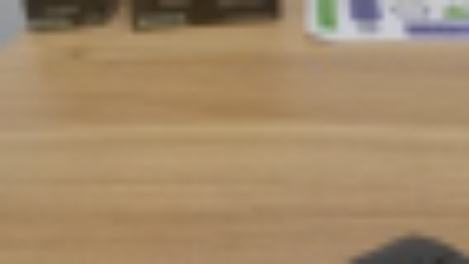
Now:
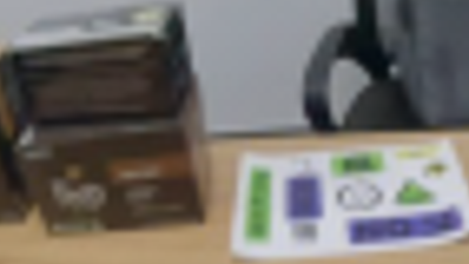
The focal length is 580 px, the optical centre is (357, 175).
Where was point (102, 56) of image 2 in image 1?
out of view
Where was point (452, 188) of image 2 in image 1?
out of view
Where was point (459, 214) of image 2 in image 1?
out of view
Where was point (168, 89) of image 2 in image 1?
out of view
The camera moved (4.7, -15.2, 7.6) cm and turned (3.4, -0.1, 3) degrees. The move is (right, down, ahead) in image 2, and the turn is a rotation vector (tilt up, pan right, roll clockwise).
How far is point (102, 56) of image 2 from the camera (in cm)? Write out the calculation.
In image 1: out of view, so can't triangulate
Estimated depth ≈ 38.4 cm
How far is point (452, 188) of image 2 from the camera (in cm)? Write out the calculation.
In image 1: out of view, so can't triangulate
Estimated depth ≈ 49.5 cm
